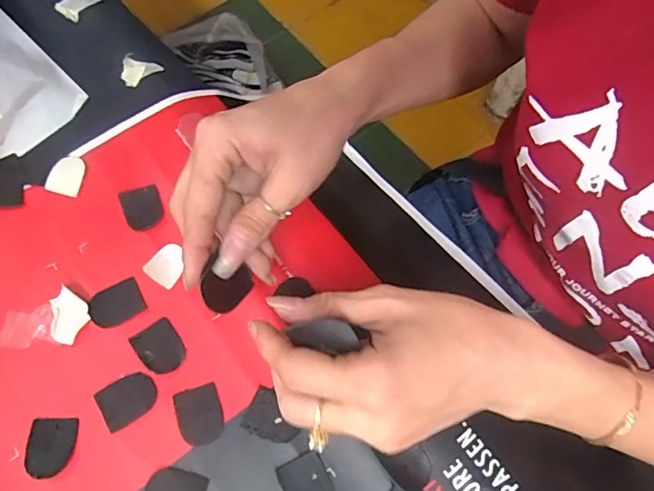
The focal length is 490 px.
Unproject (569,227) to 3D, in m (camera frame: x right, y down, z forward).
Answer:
(0.146, -0.011, 0.296)

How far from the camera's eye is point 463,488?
292mm

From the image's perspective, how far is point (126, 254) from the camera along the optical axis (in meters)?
0.339

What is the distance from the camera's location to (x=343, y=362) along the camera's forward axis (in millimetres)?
212

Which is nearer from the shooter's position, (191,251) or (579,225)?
(191,251)

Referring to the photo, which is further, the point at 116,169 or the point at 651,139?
the point at 116,169

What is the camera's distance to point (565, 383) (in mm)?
239

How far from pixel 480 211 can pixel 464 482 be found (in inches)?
8.94

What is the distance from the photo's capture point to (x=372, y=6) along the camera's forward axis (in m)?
1.503

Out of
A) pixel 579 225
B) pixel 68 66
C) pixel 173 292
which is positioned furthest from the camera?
pixel 68 66

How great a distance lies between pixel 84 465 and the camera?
286mm

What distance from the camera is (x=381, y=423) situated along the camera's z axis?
0.683 feet

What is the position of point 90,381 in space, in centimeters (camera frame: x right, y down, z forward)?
(-14.9, 8.6, 30.5)

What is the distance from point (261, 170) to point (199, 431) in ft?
0.534

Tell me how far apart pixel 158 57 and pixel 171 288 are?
212 millimetres

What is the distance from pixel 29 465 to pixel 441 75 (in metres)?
0.366

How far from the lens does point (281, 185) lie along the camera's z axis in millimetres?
260

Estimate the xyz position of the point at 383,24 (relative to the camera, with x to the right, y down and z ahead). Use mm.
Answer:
(176, -684, 1529)

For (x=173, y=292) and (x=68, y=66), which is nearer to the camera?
(x=173, y=292)

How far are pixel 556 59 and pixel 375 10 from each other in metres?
1.404

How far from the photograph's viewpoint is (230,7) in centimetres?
137.7

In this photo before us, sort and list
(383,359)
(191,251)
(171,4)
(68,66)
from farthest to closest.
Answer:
1. (171,4)
2. (68,66)
3. (191,251)
4. (383,359)

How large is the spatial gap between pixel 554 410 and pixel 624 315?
10.6 centimetres
